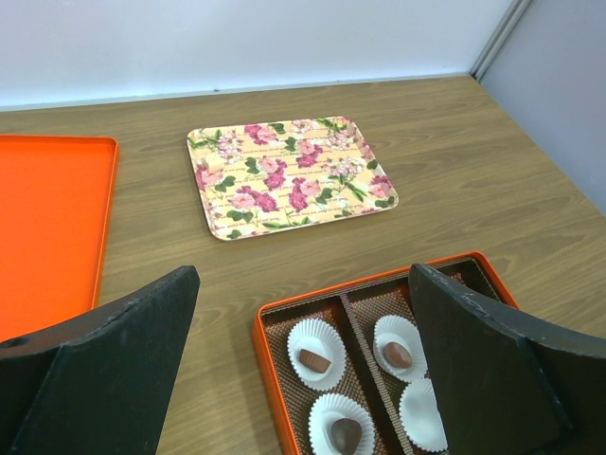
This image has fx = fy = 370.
Is this statement true or false: the floral tray located at 280,175 is larger than the white pleated paper cup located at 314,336 in real life?
true
Suppose the white pleated paper cup exactly fills one box and the floral tray located at 280,175 exactly fills another. Which box holds the floral tray located at 280,175, the bigger box or the smaller box?
the bigger box
